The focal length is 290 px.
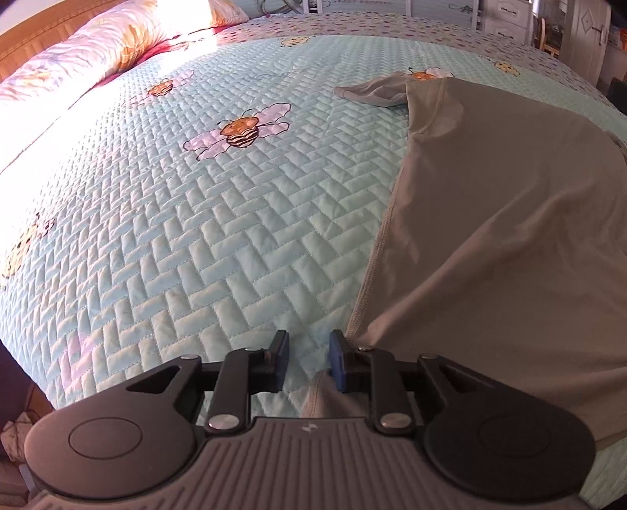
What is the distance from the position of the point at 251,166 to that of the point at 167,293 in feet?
0.50

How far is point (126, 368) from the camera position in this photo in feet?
0.52

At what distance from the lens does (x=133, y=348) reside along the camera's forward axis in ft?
0.55

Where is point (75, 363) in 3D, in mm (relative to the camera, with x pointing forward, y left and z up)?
(165, 184, -77)

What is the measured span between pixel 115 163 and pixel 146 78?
0.49 m

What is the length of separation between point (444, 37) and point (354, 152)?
0.92m

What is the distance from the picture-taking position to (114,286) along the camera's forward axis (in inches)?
7.97

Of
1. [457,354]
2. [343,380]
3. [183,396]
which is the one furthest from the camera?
[457,354]

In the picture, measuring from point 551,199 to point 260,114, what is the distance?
0.36 metres

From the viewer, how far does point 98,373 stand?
6.23 inches

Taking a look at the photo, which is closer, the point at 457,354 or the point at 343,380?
the point at 343,380

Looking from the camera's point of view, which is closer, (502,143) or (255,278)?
(255,278)

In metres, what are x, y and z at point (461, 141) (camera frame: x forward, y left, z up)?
(0.260, -0.163, 0.132)

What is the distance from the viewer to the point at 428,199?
212 millimetres

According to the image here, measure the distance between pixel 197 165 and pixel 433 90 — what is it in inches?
12.00

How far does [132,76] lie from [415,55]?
79.3cm

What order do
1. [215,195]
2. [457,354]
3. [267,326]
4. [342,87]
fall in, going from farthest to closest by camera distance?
[342,87], [215,195], [267,326], [457,354]

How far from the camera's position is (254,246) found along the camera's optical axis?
0.695 feet

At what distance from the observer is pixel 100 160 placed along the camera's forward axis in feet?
1.17

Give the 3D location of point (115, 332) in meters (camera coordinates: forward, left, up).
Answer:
(0.178, 0.143, -0.049)

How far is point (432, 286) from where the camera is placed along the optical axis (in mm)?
165

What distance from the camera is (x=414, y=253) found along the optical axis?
185 millimetres

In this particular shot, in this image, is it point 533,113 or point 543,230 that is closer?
point 543,230
